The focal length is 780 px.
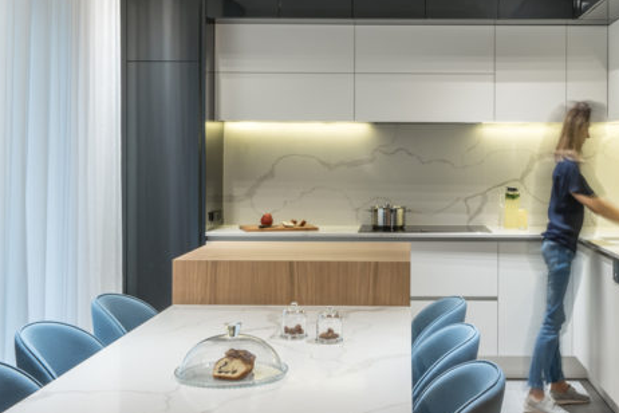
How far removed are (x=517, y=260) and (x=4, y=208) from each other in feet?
9.32

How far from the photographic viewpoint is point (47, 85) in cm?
348

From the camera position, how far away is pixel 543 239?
4.38 metres

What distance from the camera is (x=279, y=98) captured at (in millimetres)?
4740

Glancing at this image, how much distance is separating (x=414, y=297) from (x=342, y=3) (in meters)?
1.78

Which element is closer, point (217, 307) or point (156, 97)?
point (217, 307)

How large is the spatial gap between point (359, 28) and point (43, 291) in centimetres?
239

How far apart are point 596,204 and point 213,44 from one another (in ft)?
7.83

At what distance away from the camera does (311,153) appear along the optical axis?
5.16 m

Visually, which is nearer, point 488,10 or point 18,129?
point 18,129

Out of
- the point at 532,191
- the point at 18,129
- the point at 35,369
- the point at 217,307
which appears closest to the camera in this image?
the point at 35,369

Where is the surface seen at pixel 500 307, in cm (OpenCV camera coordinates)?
(112, 59, 457)

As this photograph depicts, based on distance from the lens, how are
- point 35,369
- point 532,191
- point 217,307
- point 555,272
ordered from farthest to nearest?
1. point 532,191
2. point 555,272
3. point 217,307
4. point 35,369

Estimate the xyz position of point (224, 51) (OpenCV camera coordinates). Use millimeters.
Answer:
(-512, -934, 4743)

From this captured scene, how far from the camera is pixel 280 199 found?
17.0 ft

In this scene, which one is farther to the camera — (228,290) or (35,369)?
(228,290)

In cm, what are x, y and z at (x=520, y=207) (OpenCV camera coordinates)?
(137, 0, 505)

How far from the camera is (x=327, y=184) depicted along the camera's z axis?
204 inches

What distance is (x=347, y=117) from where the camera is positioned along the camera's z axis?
186 inches

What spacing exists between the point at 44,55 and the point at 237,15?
4.74 ft

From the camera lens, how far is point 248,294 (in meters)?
2.63

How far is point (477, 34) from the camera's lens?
15.3ft

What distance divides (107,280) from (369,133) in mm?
1905
